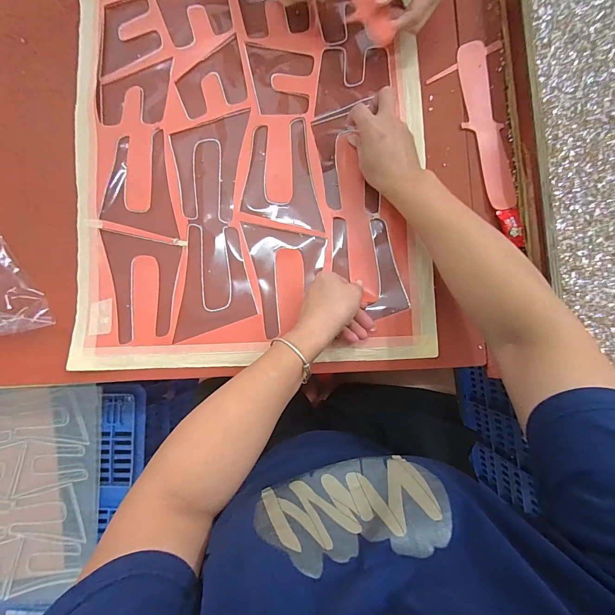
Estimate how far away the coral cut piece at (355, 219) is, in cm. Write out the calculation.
Edge pixels: (343, 134), (367, 303)
Real span: about 22.4 cm
Span in the image = sqrt((367 - 343)^2 + (303 - 134)^2) = 171 px
Focal length: about 330 px
Distance from the camera = focal length * real span / span in the image = 330 * 22.4 / 171 = 43.2 cm
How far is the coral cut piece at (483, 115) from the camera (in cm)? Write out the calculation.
Edge pixels: (466, 43), (498, 210)
Real span: about 22.4 cm
Span in the image = sqrt((498 - 466)^2 + (210 - 43)^2) = 170 px
Distance from the camera = focal length * real span / span in the image = 330 * 22.4 / 170 = 43.5 cm
